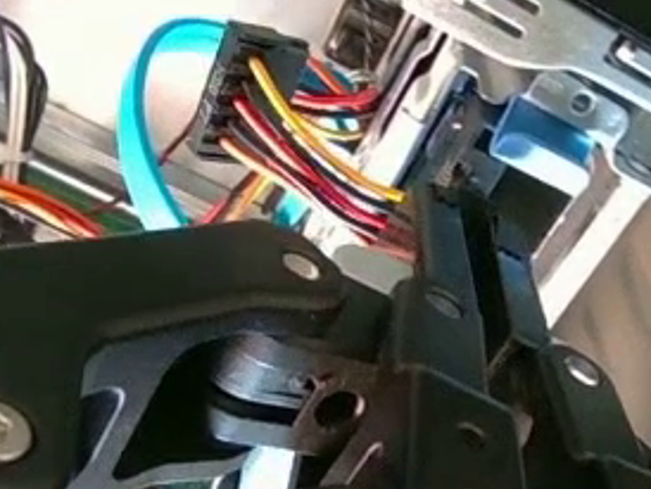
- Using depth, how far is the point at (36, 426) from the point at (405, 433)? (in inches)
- Somewhere around 1.3 inches.
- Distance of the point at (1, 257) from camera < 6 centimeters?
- No
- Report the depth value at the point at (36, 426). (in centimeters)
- Estimated at 7.6 centimeters.
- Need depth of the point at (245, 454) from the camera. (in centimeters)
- That's 11.3 centimeters.
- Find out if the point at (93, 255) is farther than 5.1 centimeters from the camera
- Yes
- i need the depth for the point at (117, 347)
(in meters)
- 0.090 meters, roughly.
